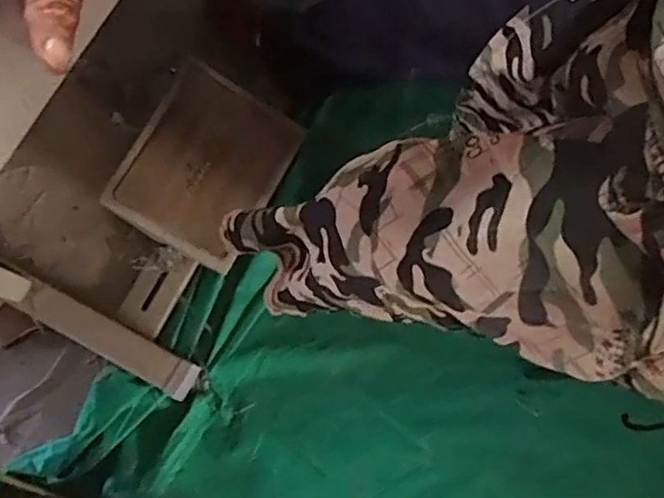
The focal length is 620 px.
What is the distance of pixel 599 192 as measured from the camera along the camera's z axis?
458mm

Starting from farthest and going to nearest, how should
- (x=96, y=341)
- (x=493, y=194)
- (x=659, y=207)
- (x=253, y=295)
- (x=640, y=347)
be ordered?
(x=253, y=295)
(x=96, y=341)
(x=493, y=194)
(x=640, y=347)
(x=659, y=207)

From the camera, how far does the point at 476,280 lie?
1.592 ft

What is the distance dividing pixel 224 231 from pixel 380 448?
45.2 centimetres

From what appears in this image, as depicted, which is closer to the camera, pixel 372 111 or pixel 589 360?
pixel 589 360

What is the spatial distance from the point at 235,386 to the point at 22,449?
1.028ft

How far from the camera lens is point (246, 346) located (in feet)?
3.069

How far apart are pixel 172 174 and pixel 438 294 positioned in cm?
55.1

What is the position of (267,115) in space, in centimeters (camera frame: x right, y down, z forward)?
(-10.1, -21.0, 97.3)

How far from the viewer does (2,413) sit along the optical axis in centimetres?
92.6

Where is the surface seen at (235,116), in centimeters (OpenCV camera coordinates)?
(-14.9, -20.5, 95.5)

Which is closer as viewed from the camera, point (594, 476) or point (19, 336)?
point (594, 476)

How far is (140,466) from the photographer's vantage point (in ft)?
2.820

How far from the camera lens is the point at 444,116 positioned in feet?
3.431

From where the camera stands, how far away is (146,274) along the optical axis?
0.935m

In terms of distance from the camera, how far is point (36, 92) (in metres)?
0.277

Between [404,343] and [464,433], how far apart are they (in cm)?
15.4

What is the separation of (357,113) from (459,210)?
56.6 cm

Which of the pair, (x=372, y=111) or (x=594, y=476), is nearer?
(x=594, y=476)

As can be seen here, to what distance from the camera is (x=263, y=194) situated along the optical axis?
968mm

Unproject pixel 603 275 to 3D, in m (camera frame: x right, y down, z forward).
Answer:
(0.189, 0.018, 0.444)

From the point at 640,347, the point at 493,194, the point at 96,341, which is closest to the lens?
the point at 640,347

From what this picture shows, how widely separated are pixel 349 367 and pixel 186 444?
10.34 inches
